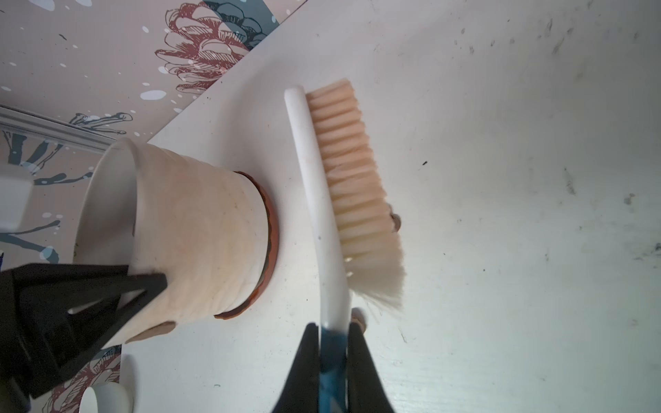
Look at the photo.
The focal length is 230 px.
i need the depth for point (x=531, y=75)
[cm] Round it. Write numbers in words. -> twenty-one centimetres
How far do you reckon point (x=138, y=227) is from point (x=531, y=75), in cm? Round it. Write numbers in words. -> thirty-seven centimetres
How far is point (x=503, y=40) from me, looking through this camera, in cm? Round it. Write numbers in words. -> twenty-two centimetres
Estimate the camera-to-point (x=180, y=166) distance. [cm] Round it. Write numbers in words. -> twenty-four centimetres
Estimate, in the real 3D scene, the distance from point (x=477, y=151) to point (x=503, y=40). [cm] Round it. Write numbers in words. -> eleven centimetres
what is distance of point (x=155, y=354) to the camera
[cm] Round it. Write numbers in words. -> forty-nine centimetres
